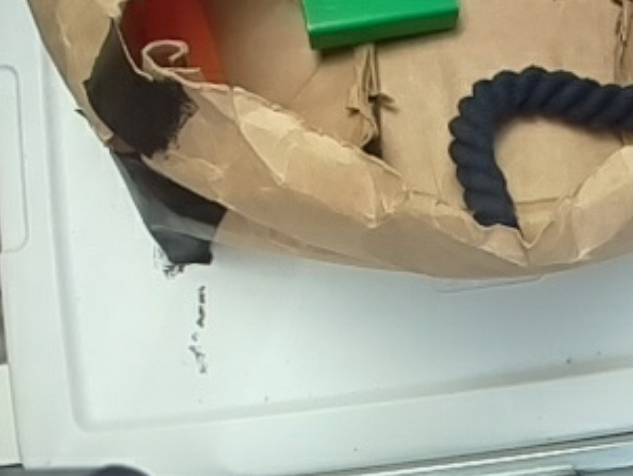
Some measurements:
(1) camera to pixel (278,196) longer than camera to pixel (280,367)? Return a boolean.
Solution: false
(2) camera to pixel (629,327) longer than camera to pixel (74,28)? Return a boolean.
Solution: true
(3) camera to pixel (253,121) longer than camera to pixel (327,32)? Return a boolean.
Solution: false
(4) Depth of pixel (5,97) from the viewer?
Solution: 33.3 cm
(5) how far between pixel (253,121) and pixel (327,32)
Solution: 12.1 cm
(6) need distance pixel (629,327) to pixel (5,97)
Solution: 29.4 cm
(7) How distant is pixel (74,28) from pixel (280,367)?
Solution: 15.5 cm
